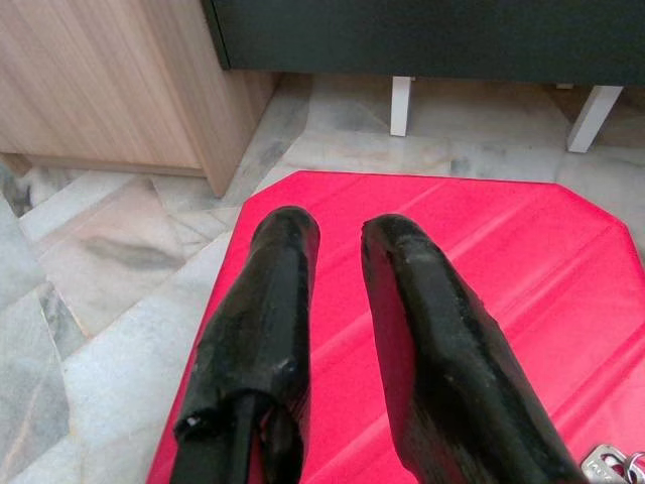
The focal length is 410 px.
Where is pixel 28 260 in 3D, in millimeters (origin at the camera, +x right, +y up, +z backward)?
(-600, -50, -841)

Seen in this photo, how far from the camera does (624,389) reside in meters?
0.19

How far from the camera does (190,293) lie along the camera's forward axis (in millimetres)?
745

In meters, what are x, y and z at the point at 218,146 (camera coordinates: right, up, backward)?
(-0.203, 0.187, -0.836)

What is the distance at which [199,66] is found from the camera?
28.70 inches

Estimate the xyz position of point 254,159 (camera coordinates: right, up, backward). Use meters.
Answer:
(-0.145, 0.182, -0.949)

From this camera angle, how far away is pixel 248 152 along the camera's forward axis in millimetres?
966

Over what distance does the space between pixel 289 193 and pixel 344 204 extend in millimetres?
42

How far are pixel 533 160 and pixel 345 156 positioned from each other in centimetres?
40.8

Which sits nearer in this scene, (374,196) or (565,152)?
(374,196)

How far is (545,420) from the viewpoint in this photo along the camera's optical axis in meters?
0.06

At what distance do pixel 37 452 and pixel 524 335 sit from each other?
713 mm

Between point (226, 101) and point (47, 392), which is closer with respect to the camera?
point (47, 392)

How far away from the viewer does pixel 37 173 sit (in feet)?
3.29

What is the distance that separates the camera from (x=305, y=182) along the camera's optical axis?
301 millimetres

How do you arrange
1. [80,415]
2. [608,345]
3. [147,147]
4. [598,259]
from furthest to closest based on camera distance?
[147,147], [80,415], [598,259], [608,345]

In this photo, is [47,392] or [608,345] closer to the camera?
[608,345]

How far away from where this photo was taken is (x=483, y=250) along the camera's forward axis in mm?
249

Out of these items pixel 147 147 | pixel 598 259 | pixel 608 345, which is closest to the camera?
pixel 608 345

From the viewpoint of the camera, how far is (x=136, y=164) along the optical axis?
0.87 metres

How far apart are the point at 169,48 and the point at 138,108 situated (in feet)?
0.45

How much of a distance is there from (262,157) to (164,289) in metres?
0.38

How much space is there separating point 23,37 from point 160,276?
1.493ft
